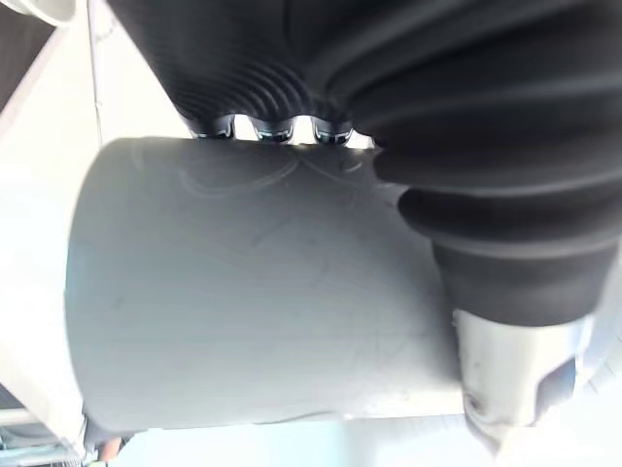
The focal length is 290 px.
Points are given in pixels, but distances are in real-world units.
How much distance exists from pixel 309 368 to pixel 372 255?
37 mm

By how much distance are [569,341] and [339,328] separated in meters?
0.051

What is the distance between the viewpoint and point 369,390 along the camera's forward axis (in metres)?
0.087

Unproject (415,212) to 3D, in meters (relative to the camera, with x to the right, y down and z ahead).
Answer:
(0.021, -0.006, 0.064)

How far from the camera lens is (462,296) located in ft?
0.221

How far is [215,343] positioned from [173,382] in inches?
0.63

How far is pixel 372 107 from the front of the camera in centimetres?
5.8

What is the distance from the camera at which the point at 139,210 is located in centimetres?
8.1

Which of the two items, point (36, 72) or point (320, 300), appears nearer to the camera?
point (320, 300)

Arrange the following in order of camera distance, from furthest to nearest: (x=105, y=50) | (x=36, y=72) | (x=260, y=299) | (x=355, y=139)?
(x=105, y=50) > (x=36, y=72) > (x=355, y=139) > (x=260, y=299)

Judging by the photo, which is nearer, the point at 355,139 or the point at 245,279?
the point at 245,279

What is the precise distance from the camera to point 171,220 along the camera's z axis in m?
0.082

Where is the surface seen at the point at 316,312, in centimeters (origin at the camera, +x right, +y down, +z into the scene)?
(-0.1, 2.0, 8.0)

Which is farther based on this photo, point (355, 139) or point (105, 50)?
point (105, 50)

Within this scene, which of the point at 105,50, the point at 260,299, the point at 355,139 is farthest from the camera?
the point at 105,50

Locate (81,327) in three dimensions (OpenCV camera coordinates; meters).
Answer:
(-0.061, 0.023, 0.075)

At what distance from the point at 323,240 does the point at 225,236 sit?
2.7 centimetres

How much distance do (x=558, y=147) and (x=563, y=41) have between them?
0.046 feet

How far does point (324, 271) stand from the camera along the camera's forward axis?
3.19 inches

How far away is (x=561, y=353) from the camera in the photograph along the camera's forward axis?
62mm

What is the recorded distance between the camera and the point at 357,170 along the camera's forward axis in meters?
0.094

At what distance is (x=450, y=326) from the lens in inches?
3.22

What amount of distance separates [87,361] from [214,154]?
6.7 centimetres
